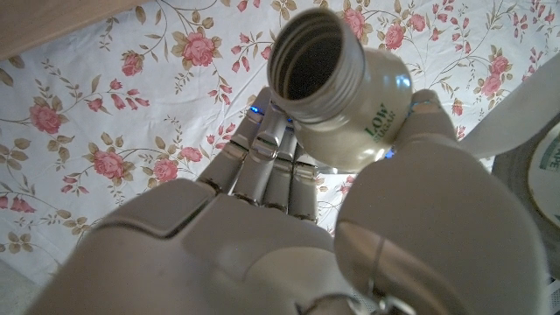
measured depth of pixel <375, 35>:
43.4 cm
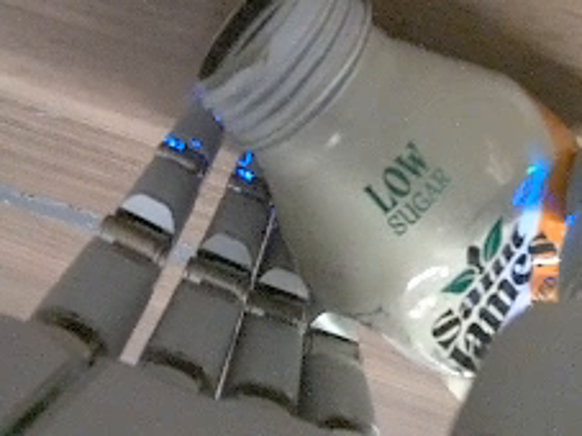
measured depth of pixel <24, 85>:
19.0 cm
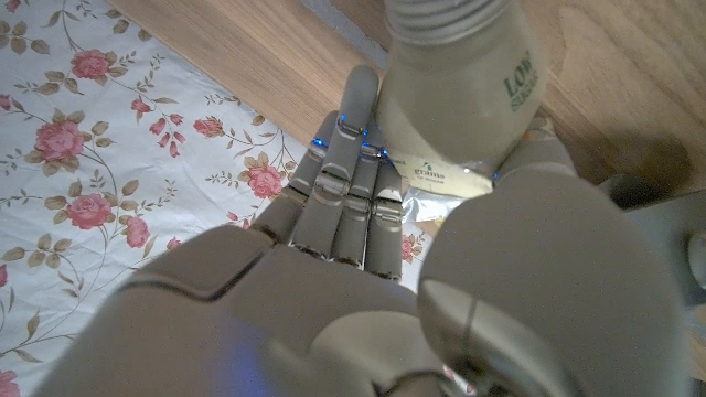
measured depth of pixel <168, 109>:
39.0 cm
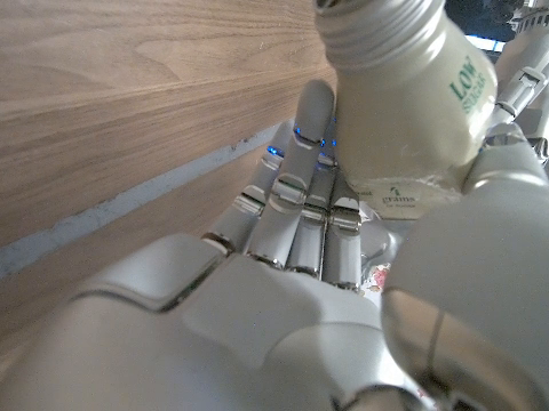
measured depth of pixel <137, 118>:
21.3 cm
